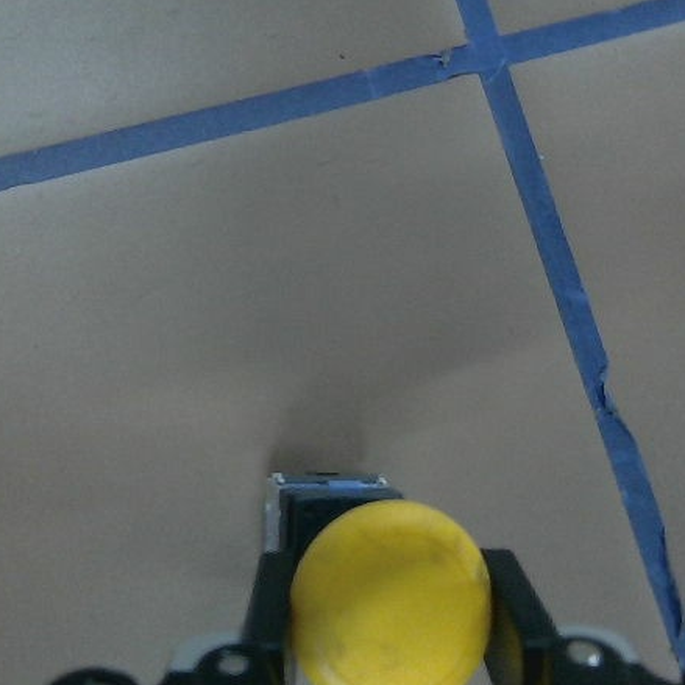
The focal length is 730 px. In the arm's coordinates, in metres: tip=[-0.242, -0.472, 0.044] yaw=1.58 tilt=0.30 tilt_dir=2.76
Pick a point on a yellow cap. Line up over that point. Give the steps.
Yellow cap: pixel (387, 623)
Where the gripper would land: (385, 596)
Gap right in the image ≈ -0.004 m
Gap up in the image ≈ 0.000 m
Image right, in the arm's axes = (cos(yaw), sin(yaw)) = (cos(1.58), sin(1.58)) = (-0.009, 1.000)
Image up, in the arm's axes = (-sin(yaw), cos(yaw)) = (-1.000, -0.009)
Move = gap right × image right + gap up × image up = -0.004 × (-0.009, 1.000) + 0.000 × (-1.000, -0.009) = (0.000, -0.004) m
New position = tip + move = (-0.242, -0.472) + (0.000, -0.004) = (-0.242, -0.476) m
Distance to move = √(0.000² + (-0.004)²) = 0.004 m
Lined up to begin with (within 0.02 m)? 0.004 < 0.02, so yes
